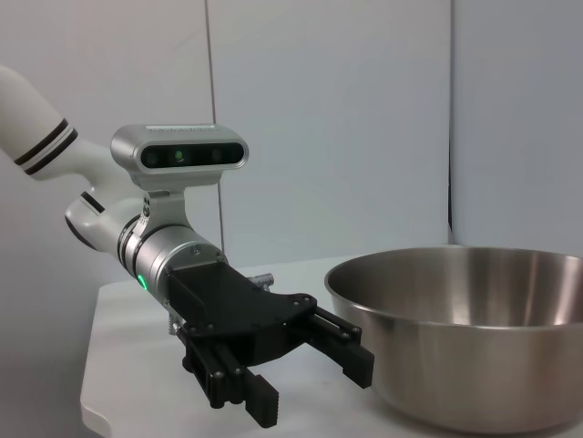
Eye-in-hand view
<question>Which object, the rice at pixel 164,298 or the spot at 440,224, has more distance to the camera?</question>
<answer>I can't tell, because I don't see any rice.</answer>
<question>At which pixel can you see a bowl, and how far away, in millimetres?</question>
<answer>465,347, 374 mm</answer>
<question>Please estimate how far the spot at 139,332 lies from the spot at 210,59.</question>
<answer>I'd say 415 mm.</answer>
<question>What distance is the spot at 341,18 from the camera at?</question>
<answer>Depth: 861 mm.</answer>
